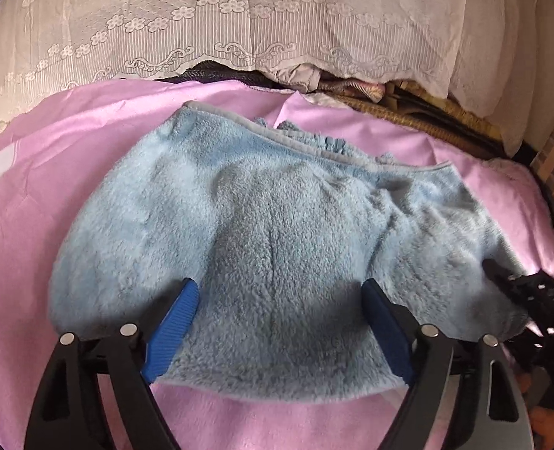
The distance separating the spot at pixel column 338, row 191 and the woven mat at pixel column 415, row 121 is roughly 479 mm.
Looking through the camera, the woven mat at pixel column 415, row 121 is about 461 mm away.
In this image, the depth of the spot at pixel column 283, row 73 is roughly 438 mm.
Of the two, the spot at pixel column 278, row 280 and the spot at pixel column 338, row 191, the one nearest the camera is the spot at pixel column 278, row 280.
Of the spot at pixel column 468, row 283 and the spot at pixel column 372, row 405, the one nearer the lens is the spot at pixel column 372, row 405.
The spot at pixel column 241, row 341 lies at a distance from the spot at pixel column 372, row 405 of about 81 mm.
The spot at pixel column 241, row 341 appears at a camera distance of 95 mm.
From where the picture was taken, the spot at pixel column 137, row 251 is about 109 mm away.
